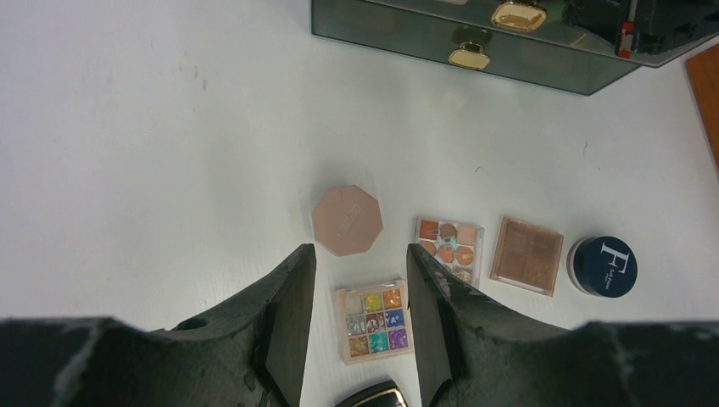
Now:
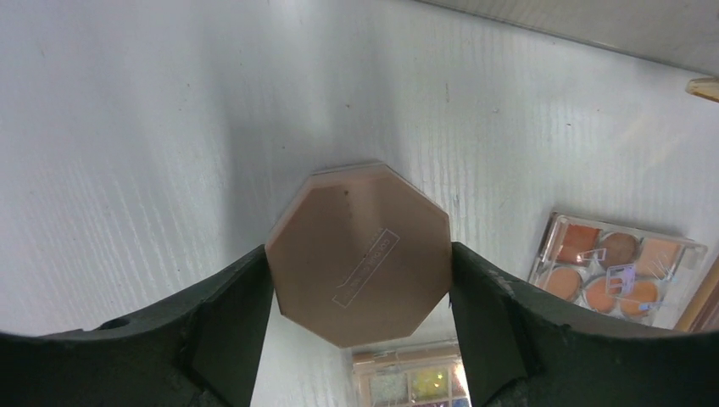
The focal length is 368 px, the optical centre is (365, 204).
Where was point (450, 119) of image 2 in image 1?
[367, 181]
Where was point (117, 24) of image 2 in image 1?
[246, 154]
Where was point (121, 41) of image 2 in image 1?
[247, 159]
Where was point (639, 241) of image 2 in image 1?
[456, 227]
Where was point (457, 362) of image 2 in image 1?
[384, 288]
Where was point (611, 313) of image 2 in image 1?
[453, 262]
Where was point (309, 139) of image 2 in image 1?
[313, 190]
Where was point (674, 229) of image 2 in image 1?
[472, 222]
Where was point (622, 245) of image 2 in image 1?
[449, 228]
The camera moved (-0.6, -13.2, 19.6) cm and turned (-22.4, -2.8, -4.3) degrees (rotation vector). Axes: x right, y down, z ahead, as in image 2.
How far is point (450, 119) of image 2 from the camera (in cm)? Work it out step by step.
In image 1: (367, 181)
Lens distortion: small
Without the rotation = (367, 181) rotated by (22.4, 2.8, 4.3) degrees = (394, 26)
Disparity in y = 26 - 119 = -93 px
Pixels from centre = 26 - 204 = -178 px
Depth = (focal length · move down - pixels from centre · move ahead) / disparity = (368 · (-13.2) - (-178) · 19.6) / (-93) = (-4857.6 - (-3488.8)) / (-93) = -1368.8 / (-93) = 14.7 cm
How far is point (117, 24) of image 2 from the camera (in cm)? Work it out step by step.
In image 1: (246, 154)
Lens distortion: small
Without the rotation = (246, 154) rotated by (22.4, 2.8, 4.3) degrees = (260, -17)
Disparity in x = 260 - 117 = 143 px
Pixels from centre = 260 - 365 = -105 px
Depth = (focal length · move right - pixels from centre · move ahead) / disparity = (368 · (-0.6) - (-105) · 19.6) / 143 = (-220.8 - (-2058)) / 143 = 1837.2 / 143 = 12.8 cm
